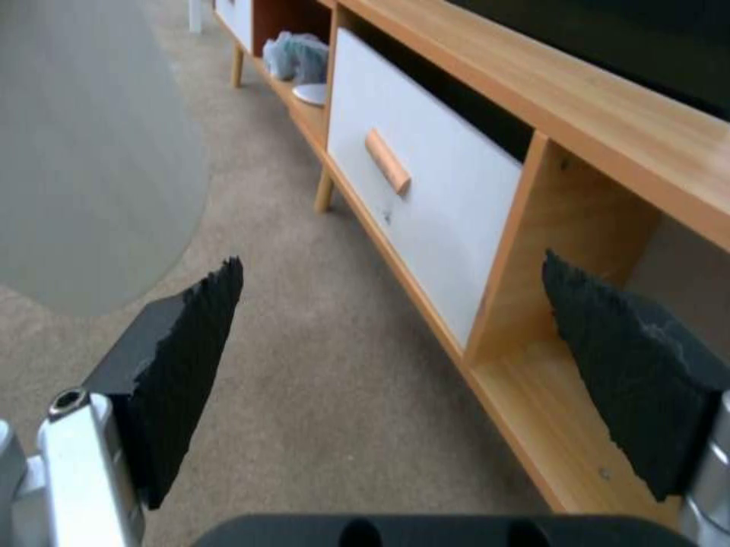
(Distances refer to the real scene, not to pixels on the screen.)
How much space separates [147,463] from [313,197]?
949 mm

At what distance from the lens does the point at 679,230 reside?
50.1cm

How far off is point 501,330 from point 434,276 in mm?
102

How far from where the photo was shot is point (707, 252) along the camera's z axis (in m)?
0.48

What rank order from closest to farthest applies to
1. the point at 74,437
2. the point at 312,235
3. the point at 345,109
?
1. the point at 74,437
2. the point at 345,109
3. the point at 312,235

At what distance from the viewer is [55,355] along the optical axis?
0.56m

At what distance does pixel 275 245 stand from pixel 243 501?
448mm

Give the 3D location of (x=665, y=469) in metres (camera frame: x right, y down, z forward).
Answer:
(0.063, 0.030, 0.077)

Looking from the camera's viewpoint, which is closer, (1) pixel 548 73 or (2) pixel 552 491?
(2) pixel 552 491

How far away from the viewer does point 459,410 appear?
626mm

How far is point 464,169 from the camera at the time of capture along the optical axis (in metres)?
0.43

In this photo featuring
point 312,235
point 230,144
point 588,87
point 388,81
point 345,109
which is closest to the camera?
point 588,87

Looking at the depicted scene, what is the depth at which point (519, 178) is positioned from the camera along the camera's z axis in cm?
35.3

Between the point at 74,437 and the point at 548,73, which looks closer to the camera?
the point at 74,437

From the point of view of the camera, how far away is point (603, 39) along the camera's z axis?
588 mm

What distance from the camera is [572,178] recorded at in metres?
0.37

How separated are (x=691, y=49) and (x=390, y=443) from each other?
0.58 m

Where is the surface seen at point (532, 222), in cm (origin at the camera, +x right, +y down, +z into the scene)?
(16.9, -3.9, 37.2)

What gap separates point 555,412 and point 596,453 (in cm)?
4.9

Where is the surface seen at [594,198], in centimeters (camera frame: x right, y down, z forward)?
(25.1, -6.3, 40.4)

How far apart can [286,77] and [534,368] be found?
2.794ft

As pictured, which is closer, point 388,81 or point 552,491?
point 552,491

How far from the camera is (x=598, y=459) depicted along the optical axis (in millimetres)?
395
